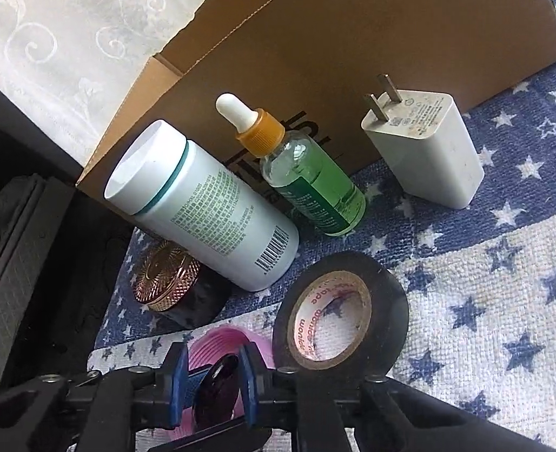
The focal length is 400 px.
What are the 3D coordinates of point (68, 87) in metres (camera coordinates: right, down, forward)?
(-0.286, -0.201, 0.490)

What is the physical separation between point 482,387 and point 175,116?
0.631ft

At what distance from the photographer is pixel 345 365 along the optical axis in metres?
0.150

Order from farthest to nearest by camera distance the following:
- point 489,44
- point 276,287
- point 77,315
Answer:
point 77,315 → point 276,287 → point 489,44

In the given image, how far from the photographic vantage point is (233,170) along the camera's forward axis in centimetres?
23.9

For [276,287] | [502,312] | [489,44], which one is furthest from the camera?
[276,287]

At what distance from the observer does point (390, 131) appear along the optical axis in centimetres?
16.2

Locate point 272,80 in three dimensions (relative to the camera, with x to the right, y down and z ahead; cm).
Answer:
(-0.1, -7.2, 19.2)

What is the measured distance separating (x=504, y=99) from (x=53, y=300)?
225.1cm

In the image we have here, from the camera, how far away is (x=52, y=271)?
195.4cm

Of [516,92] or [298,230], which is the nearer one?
[516,92]

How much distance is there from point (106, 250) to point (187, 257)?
1.880 metres

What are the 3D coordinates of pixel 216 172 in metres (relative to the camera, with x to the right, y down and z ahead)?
(-0.031, -0.027, 0.201)

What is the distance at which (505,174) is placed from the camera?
0.539 feet

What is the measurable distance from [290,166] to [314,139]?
3.8cm

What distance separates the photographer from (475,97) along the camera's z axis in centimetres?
19.2

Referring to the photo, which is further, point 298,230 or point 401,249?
point 298,230

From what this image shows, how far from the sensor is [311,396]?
0.083 metres

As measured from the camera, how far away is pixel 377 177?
223 mm

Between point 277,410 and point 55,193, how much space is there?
7.561ft

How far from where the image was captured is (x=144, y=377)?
0.093m

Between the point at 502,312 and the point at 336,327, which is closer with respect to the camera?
the point at 502,312

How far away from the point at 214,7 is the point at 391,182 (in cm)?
26.3
